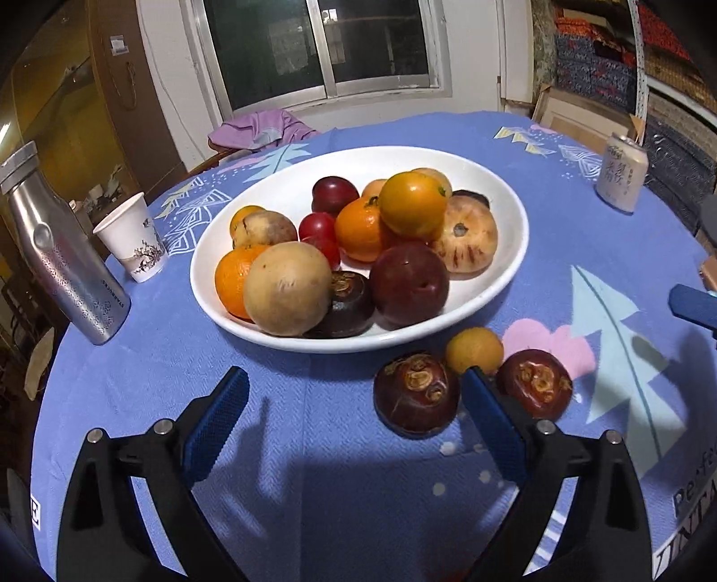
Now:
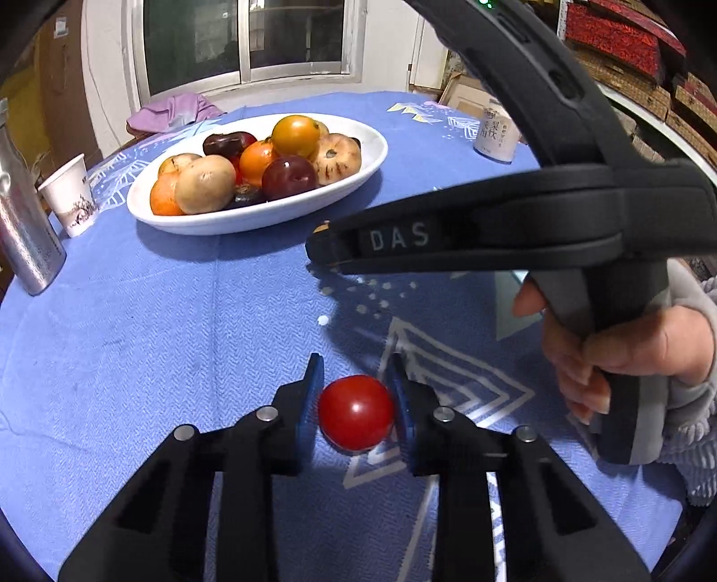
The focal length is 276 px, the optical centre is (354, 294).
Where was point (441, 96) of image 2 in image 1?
[534, 111]
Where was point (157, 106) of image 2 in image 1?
[239, 122]
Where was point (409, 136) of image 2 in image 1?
[526, 175]
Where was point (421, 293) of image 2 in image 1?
hidden
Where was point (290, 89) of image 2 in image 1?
[379, 104]
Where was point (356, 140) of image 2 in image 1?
[485, 200]
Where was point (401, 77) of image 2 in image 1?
[492, 91]
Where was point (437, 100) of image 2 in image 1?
[531, 115]
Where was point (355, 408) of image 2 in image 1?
out of view
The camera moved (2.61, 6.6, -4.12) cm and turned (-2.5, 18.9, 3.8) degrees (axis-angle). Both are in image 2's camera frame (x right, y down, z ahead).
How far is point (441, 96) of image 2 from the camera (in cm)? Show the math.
In image 1: (534, 111)
Lens distortion: too large to triangulate
Estimated depth: about 127.3 cm
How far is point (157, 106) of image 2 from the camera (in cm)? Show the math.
In image 1: (239, 122)
Lens distortion: too large to triangulate
Estimated depth: about 66.5 cm
